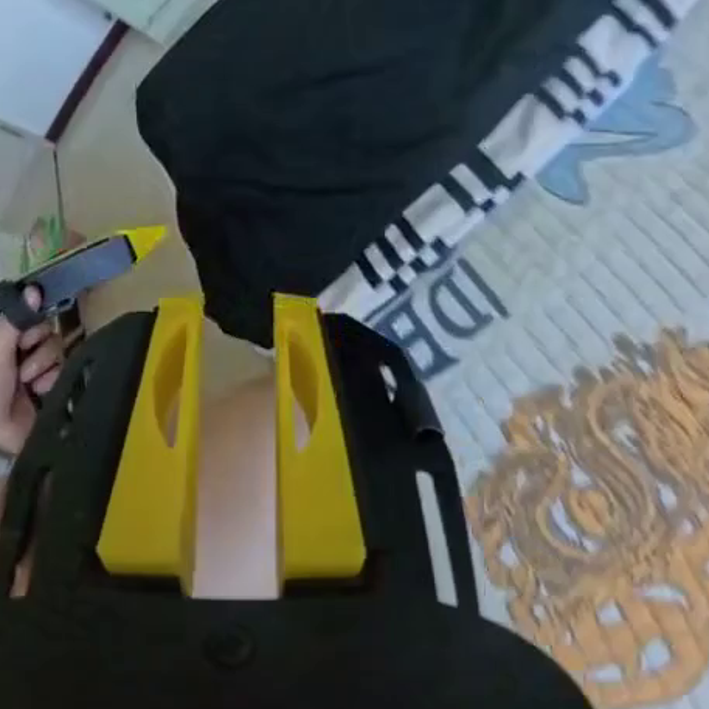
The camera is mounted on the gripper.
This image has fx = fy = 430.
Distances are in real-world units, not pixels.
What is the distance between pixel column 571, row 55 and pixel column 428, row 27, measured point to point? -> roughly 9.9 centimetres
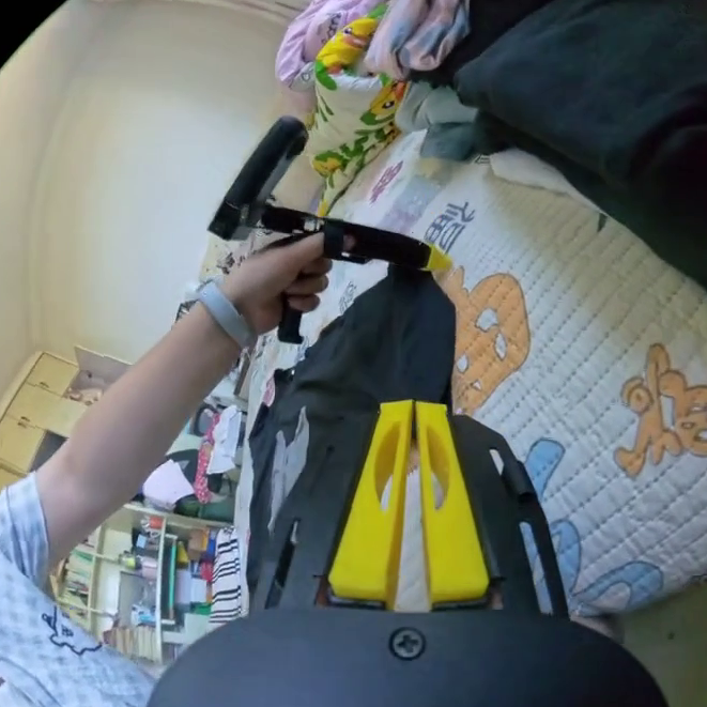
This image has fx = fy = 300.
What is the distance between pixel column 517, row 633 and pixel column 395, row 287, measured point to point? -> roughly 40.4 centimetres
